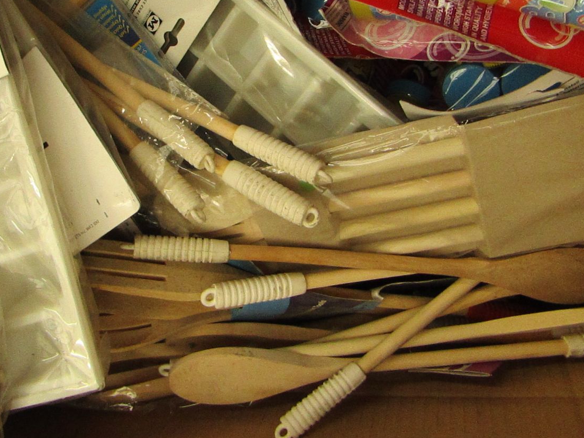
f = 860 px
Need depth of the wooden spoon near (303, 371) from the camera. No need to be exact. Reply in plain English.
The estimated depth of the wooden spoon near (303, 371) from the camera is 45 centimetres.

